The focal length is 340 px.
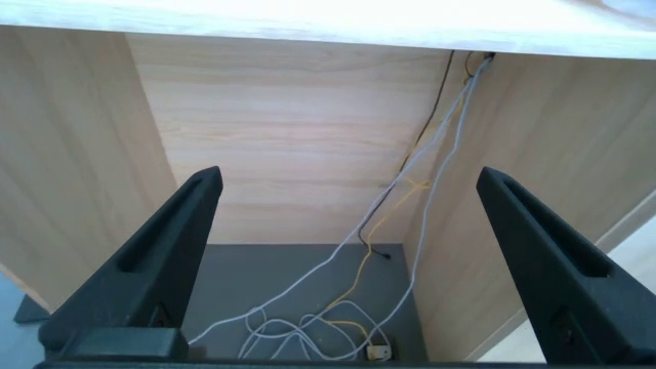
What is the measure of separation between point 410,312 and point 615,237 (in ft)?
2.323

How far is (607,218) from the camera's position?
460 millimetres

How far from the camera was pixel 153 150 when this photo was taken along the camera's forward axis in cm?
80.7

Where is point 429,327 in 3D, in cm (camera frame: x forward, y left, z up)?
(99.8, -28.5, -37.7)

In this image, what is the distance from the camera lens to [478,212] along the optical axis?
0.761 meters

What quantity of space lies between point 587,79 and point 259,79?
58.3 cm

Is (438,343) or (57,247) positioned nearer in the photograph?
(57,247)

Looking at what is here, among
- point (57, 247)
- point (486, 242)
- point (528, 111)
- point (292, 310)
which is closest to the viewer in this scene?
point (57, 247)

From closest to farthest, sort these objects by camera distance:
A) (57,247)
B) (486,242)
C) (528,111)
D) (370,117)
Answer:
1. (57,247)
2. (528,111)
3. (486,242)
4. (370,117)

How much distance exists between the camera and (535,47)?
0.743 feet

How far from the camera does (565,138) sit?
1.733 ft

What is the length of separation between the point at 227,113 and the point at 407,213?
0.623m

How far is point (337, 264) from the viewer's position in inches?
45.11

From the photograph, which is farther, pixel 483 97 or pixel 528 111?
pixel 483 97

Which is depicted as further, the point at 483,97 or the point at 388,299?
the point at 388,299

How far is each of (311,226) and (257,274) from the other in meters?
0.225

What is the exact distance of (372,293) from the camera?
1096 millimetres

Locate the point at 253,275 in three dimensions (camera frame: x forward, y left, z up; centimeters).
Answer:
(110.3, 23.8, -25.5)

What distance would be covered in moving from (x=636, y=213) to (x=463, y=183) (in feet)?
1.295

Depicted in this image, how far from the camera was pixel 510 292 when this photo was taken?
25.63 inches

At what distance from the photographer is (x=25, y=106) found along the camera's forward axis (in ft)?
1.456

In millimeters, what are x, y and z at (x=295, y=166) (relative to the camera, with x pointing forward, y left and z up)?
(943, 90, 74)

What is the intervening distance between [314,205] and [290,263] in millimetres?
221
